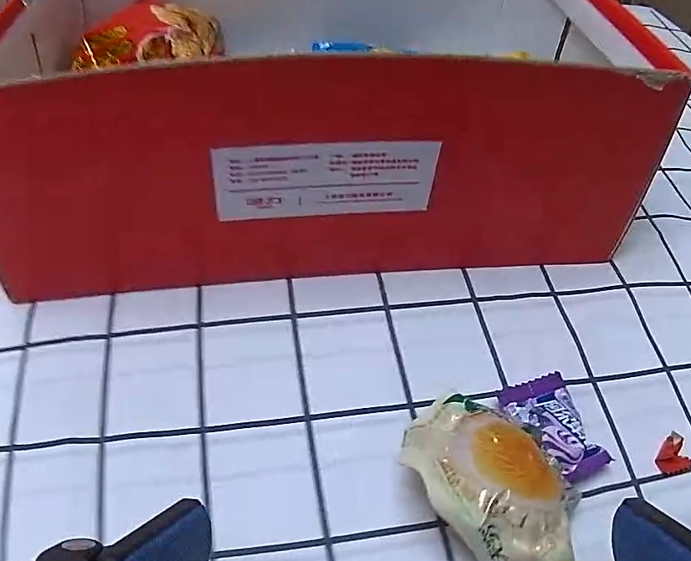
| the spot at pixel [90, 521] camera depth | 19.2 cm. |
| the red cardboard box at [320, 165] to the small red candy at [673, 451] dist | 17.3 cm. |
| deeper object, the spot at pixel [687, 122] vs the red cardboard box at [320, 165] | The spot at pixel [687, 122]. |
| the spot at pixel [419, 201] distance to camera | 24.3 cm. |
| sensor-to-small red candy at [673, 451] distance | 21.3 cm. |
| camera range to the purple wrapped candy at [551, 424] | 21.5 cm. |
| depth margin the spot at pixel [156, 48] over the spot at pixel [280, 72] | 12.0 cm. |
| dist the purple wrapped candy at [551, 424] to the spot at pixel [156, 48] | 26.8 cm. |
